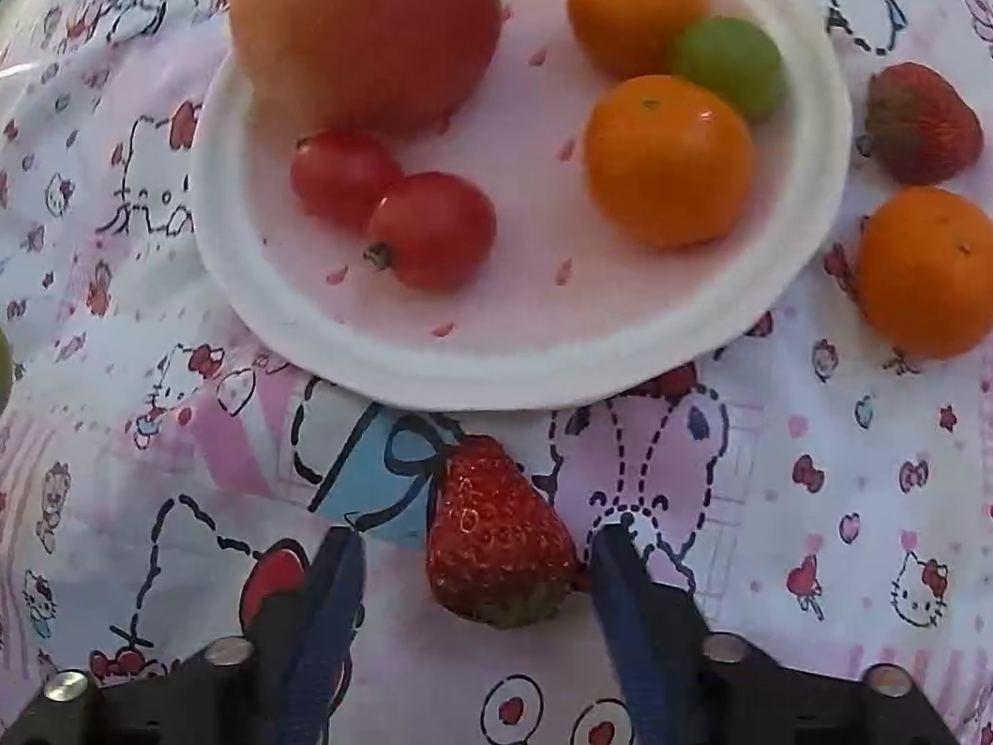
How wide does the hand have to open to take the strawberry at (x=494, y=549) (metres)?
0.031

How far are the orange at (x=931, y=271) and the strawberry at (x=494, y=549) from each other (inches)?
4.5

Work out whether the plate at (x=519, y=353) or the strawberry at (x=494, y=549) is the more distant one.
plate

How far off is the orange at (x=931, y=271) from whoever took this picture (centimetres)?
9.8

